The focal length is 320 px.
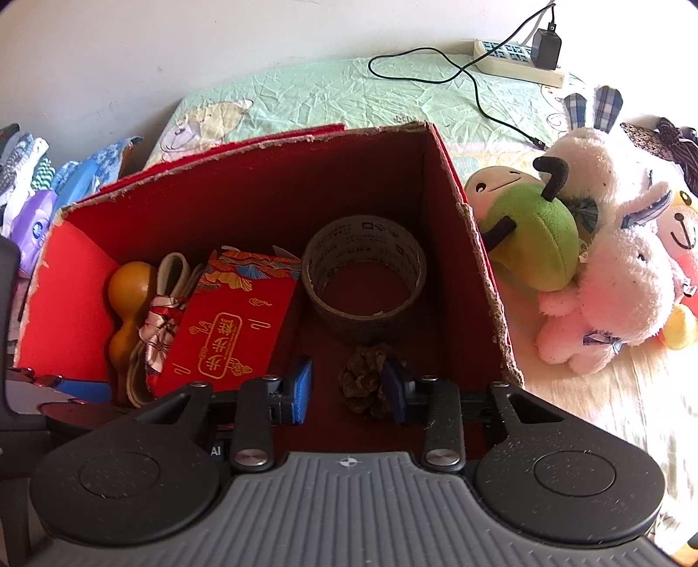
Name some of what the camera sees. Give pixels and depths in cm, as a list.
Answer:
- pale green sheet [327,96]: 41.7 cm
- tape roll [364,271]: 27.3 cm
- green plush [532,244]: 17.6 cm
- pinecone [364,374]: 20.1 cm
- power strip [515,60]: 39.3 cm

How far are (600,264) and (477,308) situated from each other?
97mm

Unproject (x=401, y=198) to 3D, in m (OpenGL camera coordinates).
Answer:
(0.037, 0.060, -0.226)

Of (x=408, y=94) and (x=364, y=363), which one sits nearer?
(x=364, y=363)

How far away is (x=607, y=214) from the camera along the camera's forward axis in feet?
0.60

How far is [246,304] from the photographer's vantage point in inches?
8.68

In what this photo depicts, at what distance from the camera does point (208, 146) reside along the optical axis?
0.39 metres

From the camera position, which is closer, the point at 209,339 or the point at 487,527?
the point at 487,527

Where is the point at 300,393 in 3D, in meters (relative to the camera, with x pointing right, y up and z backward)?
(-0.016, -0.037, -0.103)

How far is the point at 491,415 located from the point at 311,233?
0.20 meters

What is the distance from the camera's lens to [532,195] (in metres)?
0.18

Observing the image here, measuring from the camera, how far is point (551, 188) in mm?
176

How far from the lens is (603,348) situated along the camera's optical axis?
17.6 cm

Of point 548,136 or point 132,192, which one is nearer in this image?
point 132,192

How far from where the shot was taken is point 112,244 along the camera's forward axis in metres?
0.23

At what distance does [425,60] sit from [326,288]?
453 millimetres

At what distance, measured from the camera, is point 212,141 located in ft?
1.30

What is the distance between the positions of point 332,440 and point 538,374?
0.545 feet
